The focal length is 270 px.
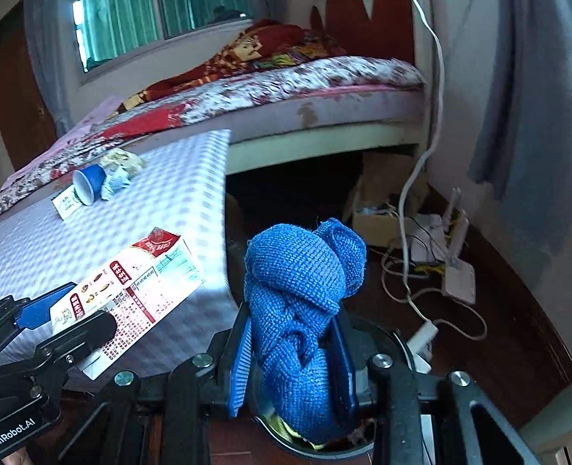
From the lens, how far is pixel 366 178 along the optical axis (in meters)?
0.965

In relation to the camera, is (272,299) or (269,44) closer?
(272,299)

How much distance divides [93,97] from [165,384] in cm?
252.8

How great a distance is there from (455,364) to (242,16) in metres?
2.493

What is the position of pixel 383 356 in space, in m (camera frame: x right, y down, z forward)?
(0.032, 0.040, 0.076)

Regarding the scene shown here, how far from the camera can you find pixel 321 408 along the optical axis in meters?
0.075

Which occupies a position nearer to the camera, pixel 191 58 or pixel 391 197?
pixel 391 197

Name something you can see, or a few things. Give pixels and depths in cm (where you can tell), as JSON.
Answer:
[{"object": "balled blue cloth", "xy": [300, 294], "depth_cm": 9.5}, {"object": "cardboard box", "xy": [378, 212]}]

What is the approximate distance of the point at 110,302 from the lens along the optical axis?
127mm

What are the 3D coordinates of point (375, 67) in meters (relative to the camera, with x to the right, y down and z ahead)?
(0.277, -0.523, 0.686)

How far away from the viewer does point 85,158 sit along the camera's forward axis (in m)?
0.653

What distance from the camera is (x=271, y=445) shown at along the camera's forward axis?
0.425m

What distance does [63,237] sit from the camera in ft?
1.198

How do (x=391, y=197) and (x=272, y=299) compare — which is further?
(x=391, y=197)

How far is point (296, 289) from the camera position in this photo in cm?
9.6

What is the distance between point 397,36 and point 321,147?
0.568 meters

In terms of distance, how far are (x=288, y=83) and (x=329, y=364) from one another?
0.773 m

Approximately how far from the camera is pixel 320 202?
3.490ft
